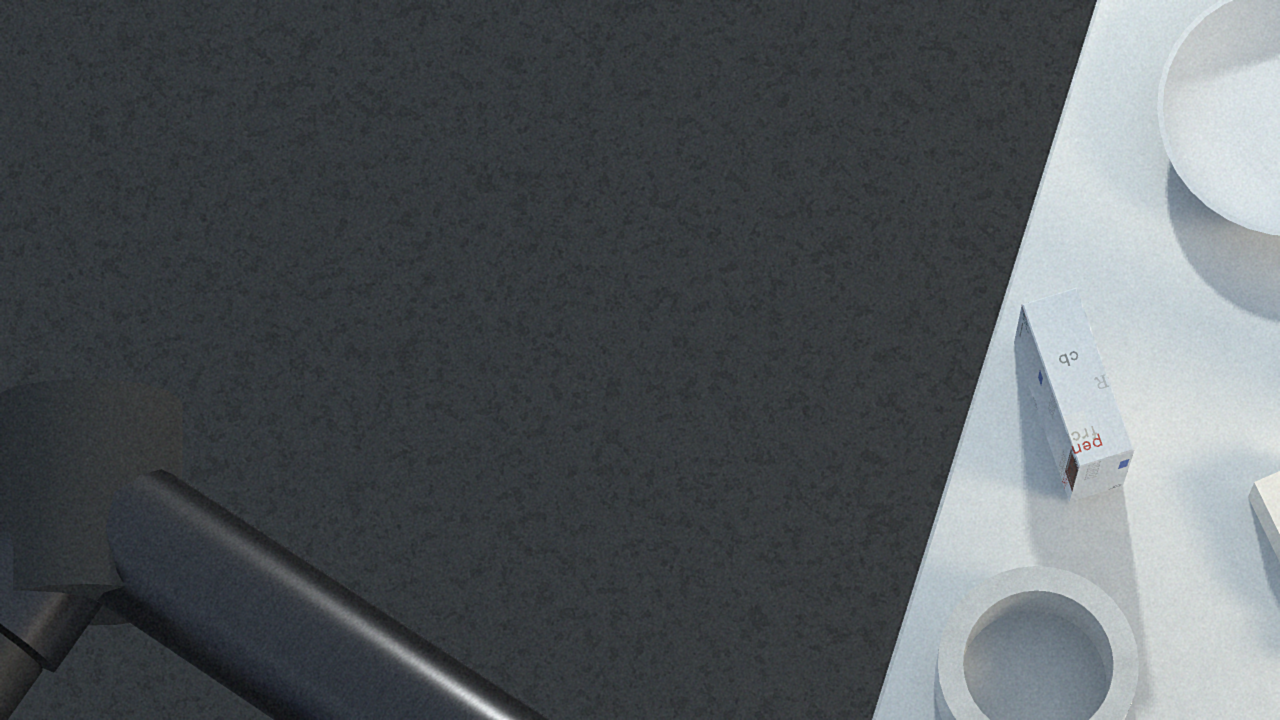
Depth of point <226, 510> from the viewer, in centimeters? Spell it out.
Two hundred twelve centimetres
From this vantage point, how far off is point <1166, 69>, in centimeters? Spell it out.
Two hundred fifty-one centimetres
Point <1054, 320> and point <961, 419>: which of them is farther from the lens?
Point <961, 419>
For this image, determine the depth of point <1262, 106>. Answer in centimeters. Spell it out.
Two hundred fifty-three centimetres
